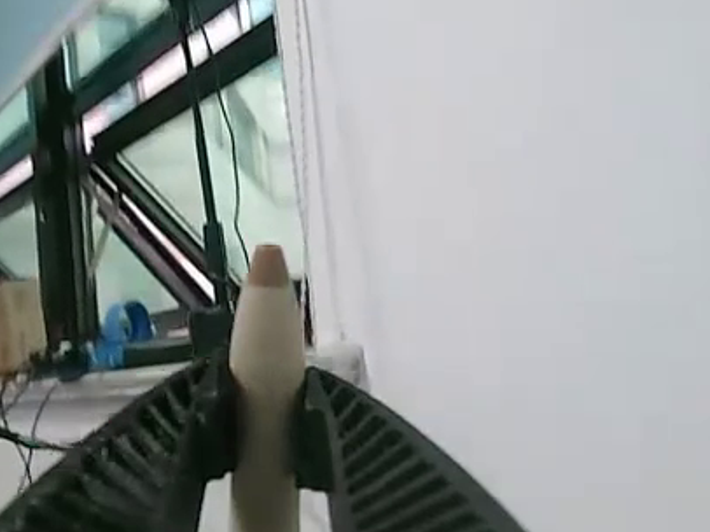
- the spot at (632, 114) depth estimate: 50.2 cm.
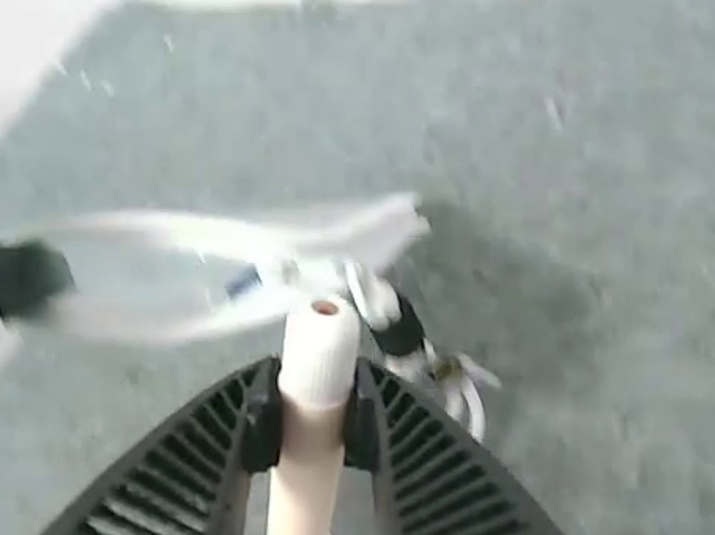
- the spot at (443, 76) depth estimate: 51.7 cm.
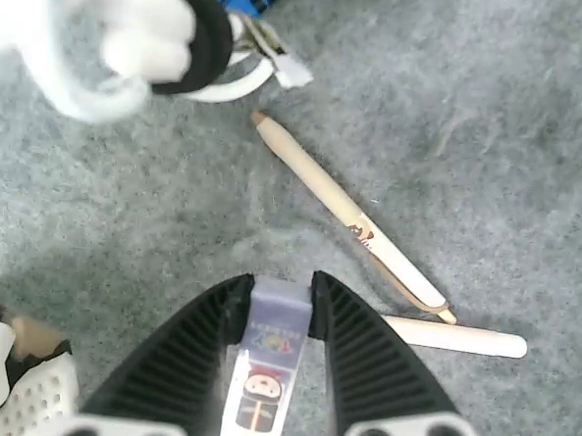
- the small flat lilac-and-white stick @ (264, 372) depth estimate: 12.4 cm.
